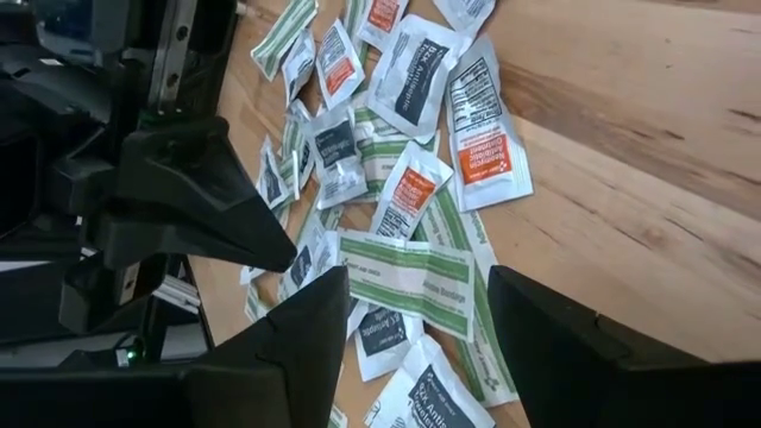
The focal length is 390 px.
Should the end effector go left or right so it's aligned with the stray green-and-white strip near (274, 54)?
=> left
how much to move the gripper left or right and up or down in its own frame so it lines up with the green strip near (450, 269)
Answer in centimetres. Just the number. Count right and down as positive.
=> [+1.6, +2.2]
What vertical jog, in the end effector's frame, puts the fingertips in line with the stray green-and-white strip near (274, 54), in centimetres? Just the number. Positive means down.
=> -6.7
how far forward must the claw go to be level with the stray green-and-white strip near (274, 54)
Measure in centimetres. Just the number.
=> 23.6
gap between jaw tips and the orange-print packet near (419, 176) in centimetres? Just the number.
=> 7.6
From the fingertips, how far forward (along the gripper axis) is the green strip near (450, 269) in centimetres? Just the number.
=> 4.5
